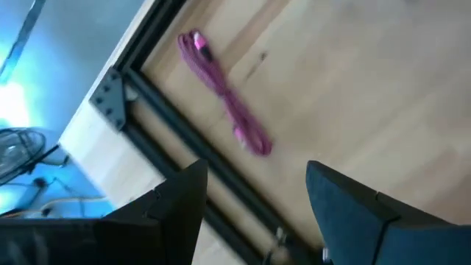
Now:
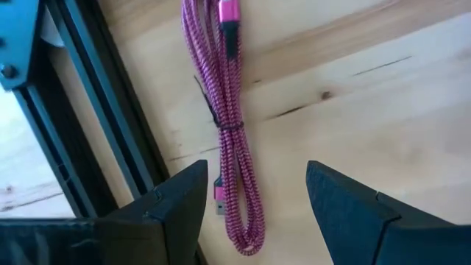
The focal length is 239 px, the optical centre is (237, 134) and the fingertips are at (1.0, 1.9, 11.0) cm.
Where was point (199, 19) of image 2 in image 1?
[191, 54]
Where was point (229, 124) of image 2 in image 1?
[225, 93]
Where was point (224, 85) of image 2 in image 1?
[213, 76]
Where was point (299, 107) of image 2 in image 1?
[255, 68]
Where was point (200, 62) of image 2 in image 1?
[198, 72]
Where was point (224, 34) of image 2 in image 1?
[203, 54]
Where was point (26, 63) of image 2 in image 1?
[123, 115]
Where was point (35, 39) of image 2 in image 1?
[124, 101]
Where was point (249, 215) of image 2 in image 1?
[259, 138]
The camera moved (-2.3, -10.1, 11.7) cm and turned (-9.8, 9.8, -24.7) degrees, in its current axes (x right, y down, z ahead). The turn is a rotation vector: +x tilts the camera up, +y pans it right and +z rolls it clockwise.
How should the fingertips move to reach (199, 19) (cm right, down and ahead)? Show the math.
In image 1: (191, 54)
Lens distortion: small
Corrected for the turn = (191, 54) rotated by (9.8, -9.8, 24.7) degrees = (195, -21)
Shift in y = -21 - 19 = -40 px
Pixels from centre = -21 - 134 = -155 px
Depth = (focal length · move down - pixels from centre · move ahead) / shift = (239 · (-10.1) - (-155) · 11.7) / (-40) = (-2413.9 - (-1813.5)) / (-40) = -600.4 / (-40) = 15.0 cm
Right of the camera = (x - centre x) · depth / focal length = (199 - 237) · 15.0 / 239 = -2.4 cm
Down from the camera = (y - centre y) · depth / focal length = (19 - 134) · 15.0 / 239 = -7.2 cm
Offset = (right, down, depth) - fingertips = (-2.4, -7.2, 15.0) - (1.0, 1.9, 11.0) = (-3.4, -9.1, 4.0) cm
Between the fingers? no
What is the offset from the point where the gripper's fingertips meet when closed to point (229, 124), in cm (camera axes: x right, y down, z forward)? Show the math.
In image 1: (225, 93)
Lens distortion: small
Corrected for the turn = (225, 93) rotated by (9.8, -9.8, 24.7) degrees = (212, 39)
Shift in y = 39 - 124 = -85 px
Pixels from centre = 39 - 134 = -95 px
Depth = (focal length · move down - pixels from centre · move ahead) / shift = (239 · (-10.1) - (-95) · 11.7) / (-85) = (-2413.9 - (-1111.5)) / (-85) = -1302.4 / (-85) = 15.3 cm
Right of the camera = (x - centre x) · depth / focal length = (229 - 237) · 15.3 / 239 = -0.5 cm
Down from the camera = (y - centre y) · depth / focal length = (124 - 134) · 15.3 / 239 = -0.6 cm
Offset = (right, down, depth) - fingertips = (-0.5, -0.6, 15.3) - (1.0, 1.9, 11.0) = (-1.5, -2.5, 4.3) cm
Between the fingers? no
